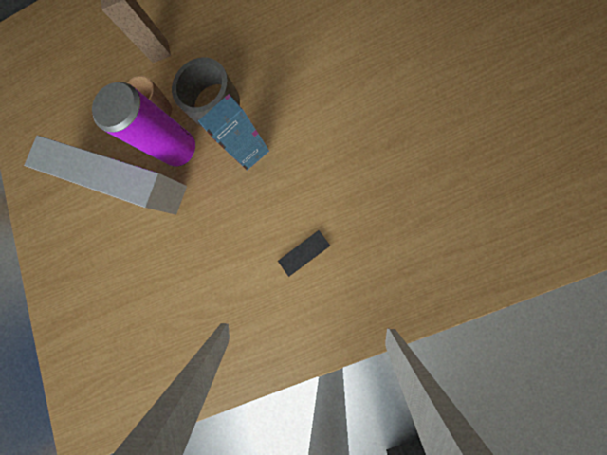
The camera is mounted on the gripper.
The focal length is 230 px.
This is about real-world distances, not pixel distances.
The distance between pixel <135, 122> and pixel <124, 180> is 94 mm.
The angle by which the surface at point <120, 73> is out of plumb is 90 deg.
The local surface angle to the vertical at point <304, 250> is 90 deg.
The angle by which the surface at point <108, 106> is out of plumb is 90 deg.
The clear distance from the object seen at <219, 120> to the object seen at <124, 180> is 98 mm.
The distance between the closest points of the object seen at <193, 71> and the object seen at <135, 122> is 21 mm.
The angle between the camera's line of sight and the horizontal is 80 deg.
